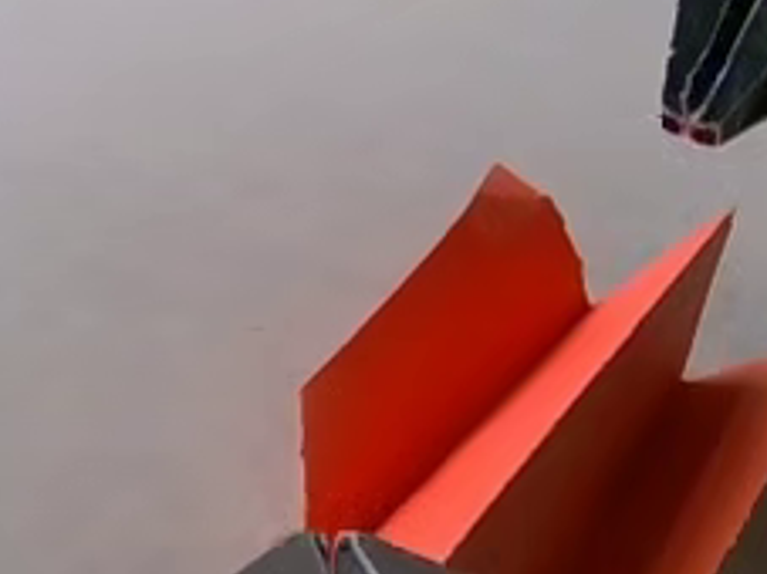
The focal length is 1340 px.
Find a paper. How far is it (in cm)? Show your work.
Position in the image: (511, 427)
Edge pixels: (392, 293), (748, 514)
Apparent size = sqrt((748 - 392)^2 + (514 - 293)^2) = 419 px
Actual size: about 6.1 cm
Distance from the camera = focal length * actual size / apparent size = 1340 * 6.1 / 419 = 19.5 cm
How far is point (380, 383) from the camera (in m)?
0.191
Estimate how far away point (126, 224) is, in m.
0.256
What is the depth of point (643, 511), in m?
0.202
